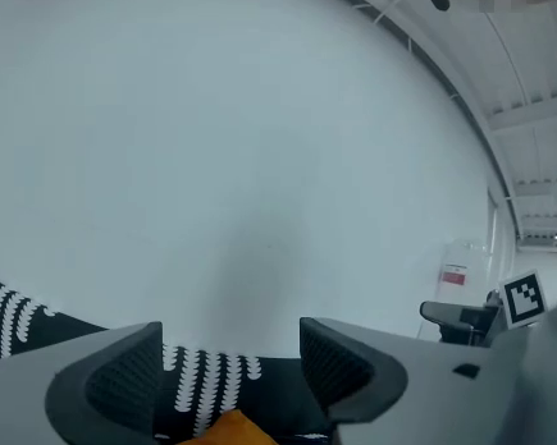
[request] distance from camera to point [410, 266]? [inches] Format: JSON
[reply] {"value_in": 34.3}
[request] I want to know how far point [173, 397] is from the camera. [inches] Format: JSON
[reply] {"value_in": 13.9}
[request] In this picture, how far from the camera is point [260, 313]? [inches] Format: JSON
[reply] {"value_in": 21.8}
